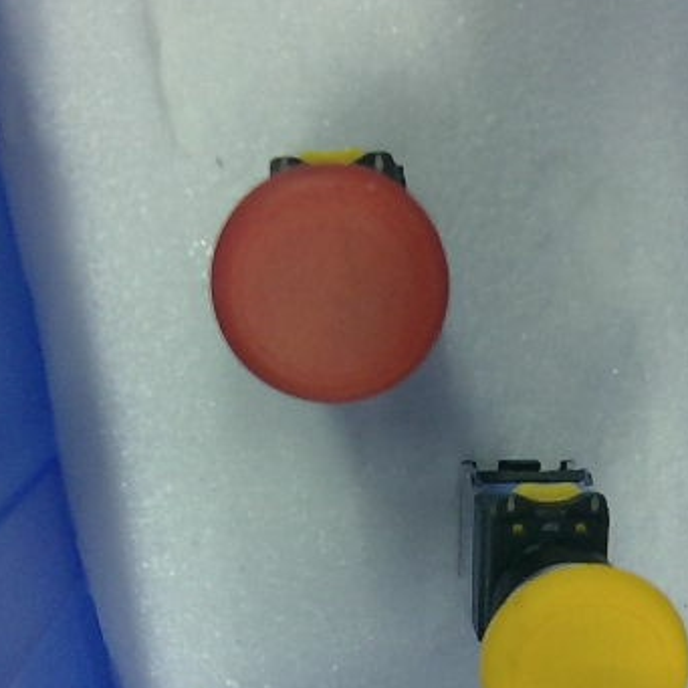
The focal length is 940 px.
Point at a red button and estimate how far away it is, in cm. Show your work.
Location: (331, 275)
Opposite edges: (212, 283), (446, 283)
Span in pixels = 446 − 212 = 234 px
Actual span ≈ 3.7 cm
Distance from the camera = focal length × actual span / span in pixels = 940 × 3.7 / 234 = 14.9 cm
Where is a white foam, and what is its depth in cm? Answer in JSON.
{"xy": [523, 47], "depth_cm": 21.5}
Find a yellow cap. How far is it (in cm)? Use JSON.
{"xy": [586, 658], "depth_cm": 16.6}
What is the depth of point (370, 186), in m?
0.14
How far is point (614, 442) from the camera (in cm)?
23.7
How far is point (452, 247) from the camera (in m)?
0.22
